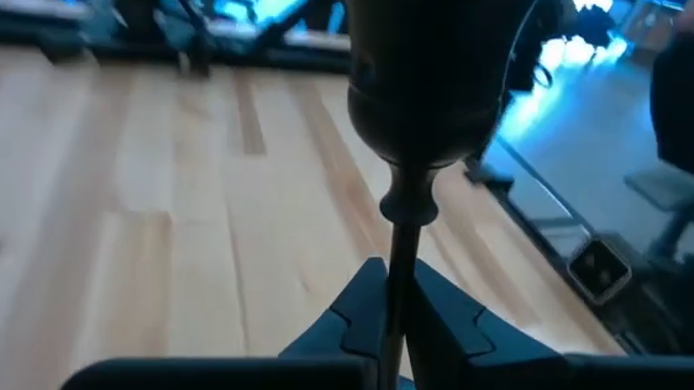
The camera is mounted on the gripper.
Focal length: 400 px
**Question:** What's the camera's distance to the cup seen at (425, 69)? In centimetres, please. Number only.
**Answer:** 6.2

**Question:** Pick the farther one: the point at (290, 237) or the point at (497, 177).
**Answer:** point at (497, 177)

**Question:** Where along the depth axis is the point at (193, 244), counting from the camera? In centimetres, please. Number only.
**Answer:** 29.8

